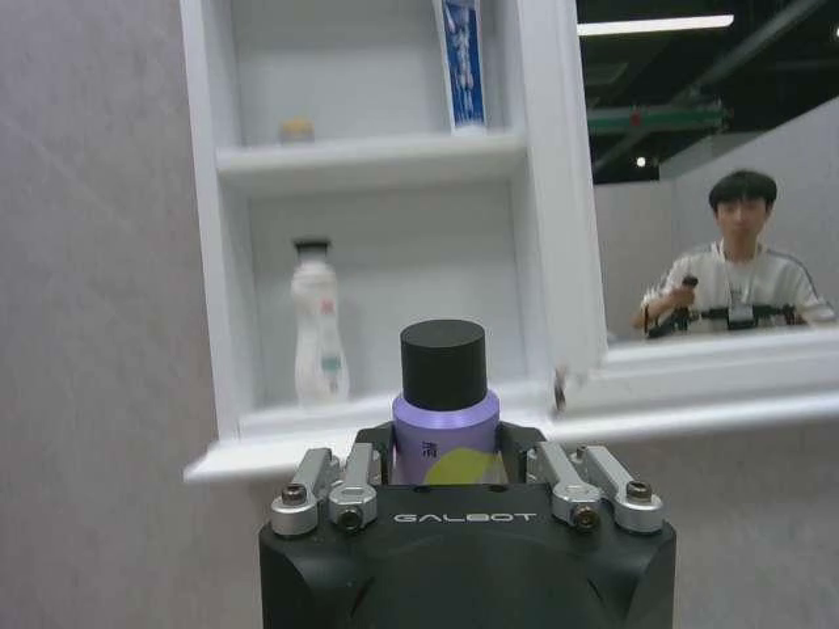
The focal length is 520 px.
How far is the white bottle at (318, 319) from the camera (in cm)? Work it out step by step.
Physical span ≈ 14.1 cm
Opposite edges: (315, 238), (322, 402)
Apparent span = √((322 - 315)² + (402 - 238)²) = 164 px
Distance from the camera = focal length · physical span / apparent span = 520 · 14.1 / 164 = 44.7 cm
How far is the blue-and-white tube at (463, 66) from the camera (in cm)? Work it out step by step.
Physical span ≈ 3.5 cm
Opposite edges: (444, 68), (481, 65)
Apparent span = √((481 - 444)² + (68 - 65)²) = 37 px
Distance from the camera = focal length · physical span / apparent span = 520 · 3.5 / 37 = 49.2 cm
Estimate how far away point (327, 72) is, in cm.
51.8
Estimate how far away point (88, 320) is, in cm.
51.7
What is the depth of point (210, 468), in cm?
35.8
